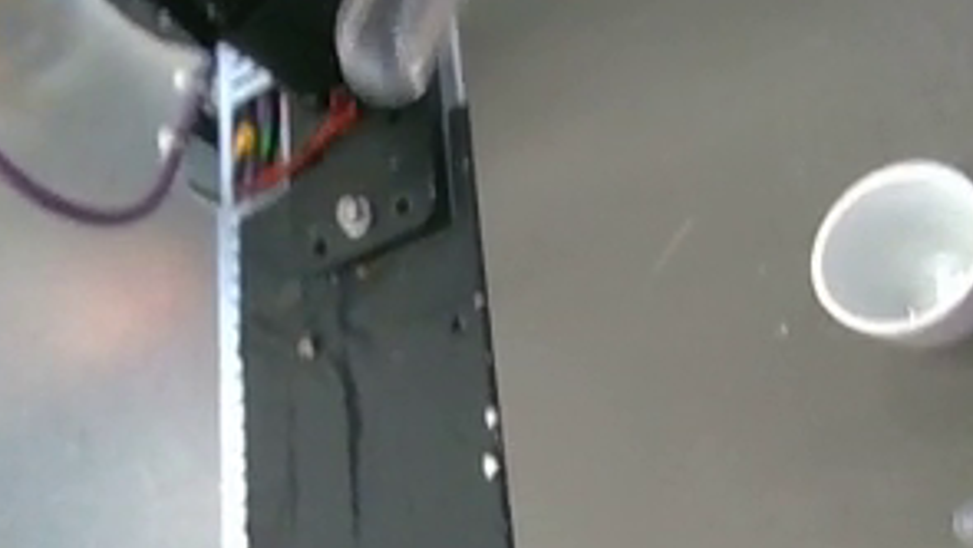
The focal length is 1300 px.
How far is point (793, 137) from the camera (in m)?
0.395
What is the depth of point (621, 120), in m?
0.436
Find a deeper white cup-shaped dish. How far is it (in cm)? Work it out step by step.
Position in the image: (908, 252)
Edge pixels: (907, 163), (907, 344)
Apparent size = 344 - 163 = 181 px
Actual size ≈ 4.7 cm
Distance = focal length · actual size / apparent size = 1300 · 4.7 / 181 = 33.8 cm
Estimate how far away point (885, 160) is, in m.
0.375
